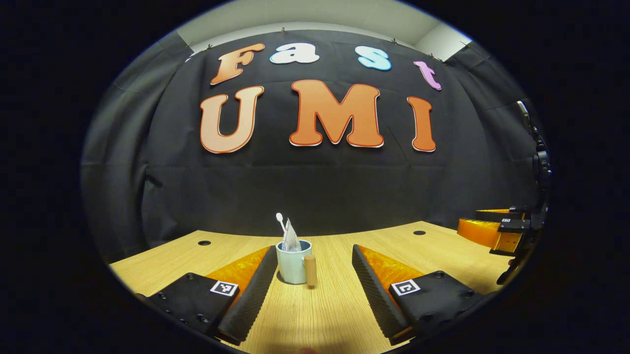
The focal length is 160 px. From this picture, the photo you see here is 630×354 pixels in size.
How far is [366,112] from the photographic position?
570 mm

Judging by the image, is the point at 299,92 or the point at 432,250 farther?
the point at 299,92

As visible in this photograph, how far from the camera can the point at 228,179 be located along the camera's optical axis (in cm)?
56.7

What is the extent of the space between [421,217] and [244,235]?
2.847 ft

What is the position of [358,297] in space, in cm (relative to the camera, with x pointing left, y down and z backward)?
(-9.4, 28.5, -24.2)

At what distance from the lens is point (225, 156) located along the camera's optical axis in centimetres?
55.5

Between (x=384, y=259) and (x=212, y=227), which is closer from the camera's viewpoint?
(x=384, y=259)

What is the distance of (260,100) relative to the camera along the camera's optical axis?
0.535m

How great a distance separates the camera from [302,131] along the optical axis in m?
0.563

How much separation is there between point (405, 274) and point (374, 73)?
83.7 centimetres

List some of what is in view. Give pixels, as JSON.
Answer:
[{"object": "light wood-grain desktop", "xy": [334, 314]}]

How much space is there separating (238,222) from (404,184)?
75.0cm

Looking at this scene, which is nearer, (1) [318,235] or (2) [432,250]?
(2) [432,250]

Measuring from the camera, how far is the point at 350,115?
0.568m

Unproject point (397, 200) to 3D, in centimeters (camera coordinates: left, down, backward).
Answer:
(-37.0, 9.7, -63.7)

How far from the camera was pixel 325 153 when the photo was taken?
584mm

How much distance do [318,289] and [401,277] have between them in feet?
0.954

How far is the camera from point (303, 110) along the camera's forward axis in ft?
1.812
